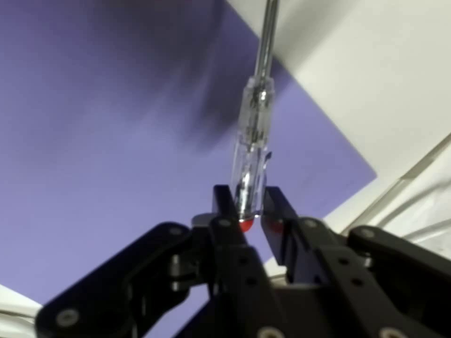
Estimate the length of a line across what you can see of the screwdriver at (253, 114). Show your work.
True span: about 1.4 cm
Endpoints: (239, 113), (271, 117)
Span in the image = sqrt((271 - 239)^2 + (117 - 113)^2) = 32 px
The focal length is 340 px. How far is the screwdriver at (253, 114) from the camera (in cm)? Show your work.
Distance = focal length * true span / span in the image = 340 * 1.4 / 32 = 14.9 cm
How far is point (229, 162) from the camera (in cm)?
23.4
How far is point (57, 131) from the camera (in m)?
0.214
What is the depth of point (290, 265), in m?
0.130
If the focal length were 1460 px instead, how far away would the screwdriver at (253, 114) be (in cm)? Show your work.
Distance = focal length * true span / span in the image = 1460 * 1.4 / 32 = 63.9 cm
